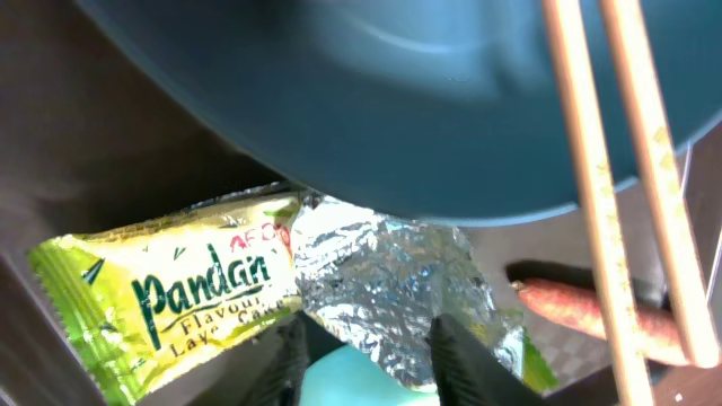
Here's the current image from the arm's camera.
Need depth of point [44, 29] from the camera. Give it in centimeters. 9.1 cm
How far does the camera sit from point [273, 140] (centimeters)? 7.5 cm
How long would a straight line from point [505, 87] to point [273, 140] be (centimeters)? 9.1 cm
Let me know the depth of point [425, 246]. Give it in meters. 0.115 m
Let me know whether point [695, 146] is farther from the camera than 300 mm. no
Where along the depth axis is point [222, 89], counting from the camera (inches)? 2.9 in
